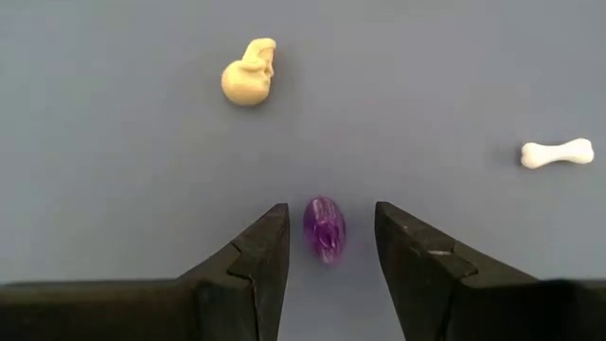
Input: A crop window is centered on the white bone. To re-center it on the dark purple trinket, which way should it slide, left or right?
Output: left
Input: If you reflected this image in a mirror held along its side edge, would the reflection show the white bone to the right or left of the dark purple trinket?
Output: left
